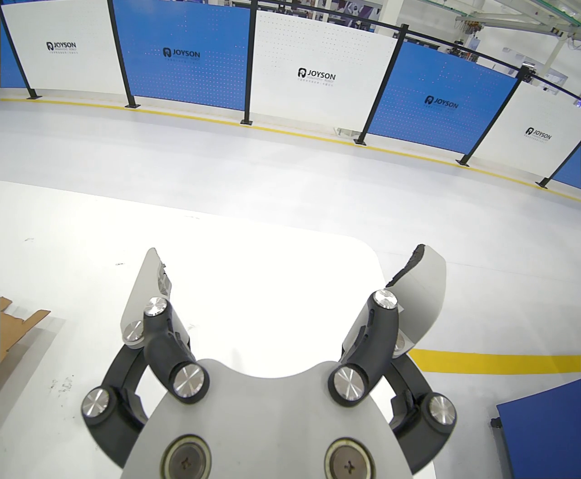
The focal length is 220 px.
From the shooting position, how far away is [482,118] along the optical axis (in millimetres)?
2167

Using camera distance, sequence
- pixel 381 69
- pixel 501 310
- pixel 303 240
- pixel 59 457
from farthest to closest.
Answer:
pixel 381 69 → pixel 501 310 → pixel 303 240 → pixel 59 457

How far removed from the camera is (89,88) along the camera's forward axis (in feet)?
7.52

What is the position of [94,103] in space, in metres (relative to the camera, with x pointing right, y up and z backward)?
(-2.082, 1.635, -2.390)

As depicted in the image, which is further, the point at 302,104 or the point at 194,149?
the point at 302,104

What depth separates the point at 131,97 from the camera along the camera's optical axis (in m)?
2.34

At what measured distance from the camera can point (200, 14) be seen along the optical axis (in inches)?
71.63

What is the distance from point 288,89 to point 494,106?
227.2 cm

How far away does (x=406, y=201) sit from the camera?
178.0cm

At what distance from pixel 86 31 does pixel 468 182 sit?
423.1 cm

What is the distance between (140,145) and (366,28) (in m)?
2.36

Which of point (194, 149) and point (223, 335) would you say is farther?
point (194, 149)

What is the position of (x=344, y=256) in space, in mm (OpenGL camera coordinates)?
(126, -27, -403)

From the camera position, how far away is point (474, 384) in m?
0.91

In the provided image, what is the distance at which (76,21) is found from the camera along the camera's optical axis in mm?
1852

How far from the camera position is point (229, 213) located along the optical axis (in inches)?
56.36

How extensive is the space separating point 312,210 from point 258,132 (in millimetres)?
1330

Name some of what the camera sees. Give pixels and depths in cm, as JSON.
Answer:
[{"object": "dotted panels", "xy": [317, 77], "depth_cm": 211.6}, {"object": "floor", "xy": [273, 158], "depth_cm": 198.1}]
